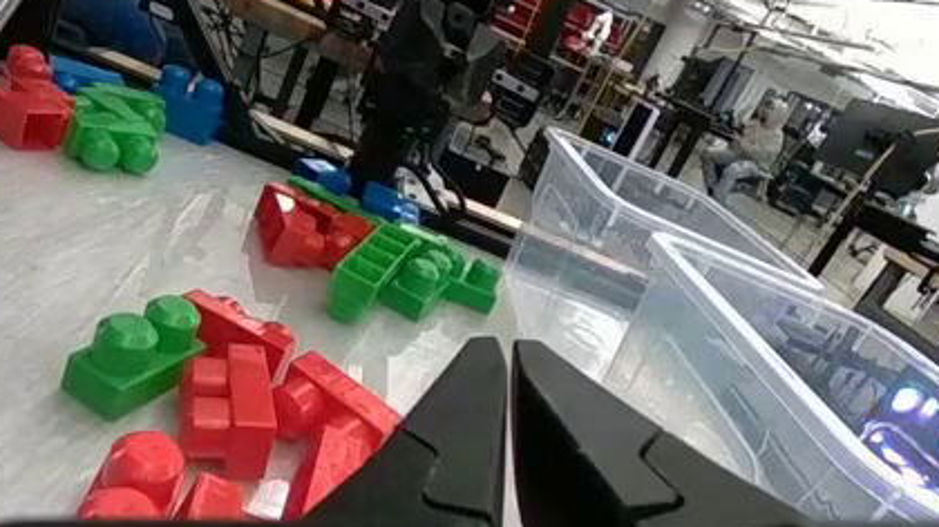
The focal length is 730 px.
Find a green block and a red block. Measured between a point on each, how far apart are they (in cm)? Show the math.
Green block: pixel (124, 369), depth ≈ 32.5 cm
Red block: pixel (251, 403), depth ≈ 32.6 cm
Offset across the image ≈ 5.9 cm
Depth offset = 32.6 - 32.5 = 0.1 cm
Total distance = sqrt(offset across the image^2 + depth offset^2) = sqrt(5.9^2 + 0.1^2) = 5.9 cm
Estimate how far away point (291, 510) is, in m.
0.29
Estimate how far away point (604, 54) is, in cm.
492.7
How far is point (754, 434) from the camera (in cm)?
29.8
